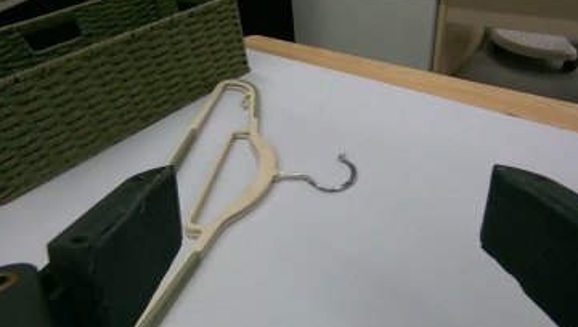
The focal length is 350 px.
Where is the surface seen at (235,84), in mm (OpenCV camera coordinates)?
(-80, -120, 526)

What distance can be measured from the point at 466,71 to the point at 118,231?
6.196 feet

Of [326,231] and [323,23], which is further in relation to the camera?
[323,23]

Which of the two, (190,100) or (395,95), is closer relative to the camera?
(395,95)

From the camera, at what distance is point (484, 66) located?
1.67 meters

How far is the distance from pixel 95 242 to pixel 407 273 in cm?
24.0

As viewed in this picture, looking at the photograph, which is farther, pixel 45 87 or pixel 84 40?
pixel 84 40

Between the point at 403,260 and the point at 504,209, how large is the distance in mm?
194

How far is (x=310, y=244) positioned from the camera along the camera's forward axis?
292 millimetres

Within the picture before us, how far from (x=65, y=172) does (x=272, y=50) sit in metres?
0.40

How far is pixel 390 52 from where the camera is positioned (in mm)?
1577

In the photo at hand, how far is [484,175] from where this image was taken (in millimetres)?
320

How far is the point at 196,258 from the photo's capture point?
0.952 feet

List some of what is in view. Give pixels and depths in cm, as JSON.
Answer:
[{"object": "basket", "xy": [97, 69], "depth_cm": 40.8}]

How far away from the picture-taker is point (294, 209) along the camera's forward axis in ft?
1.06

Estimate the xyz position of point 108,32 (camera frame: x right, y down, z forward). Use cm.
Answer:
(-32.3, -23.5, 62.8)

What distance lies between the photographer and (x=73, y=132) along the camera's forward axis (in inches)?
16.26

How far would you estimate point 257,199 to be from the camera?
33.5cm
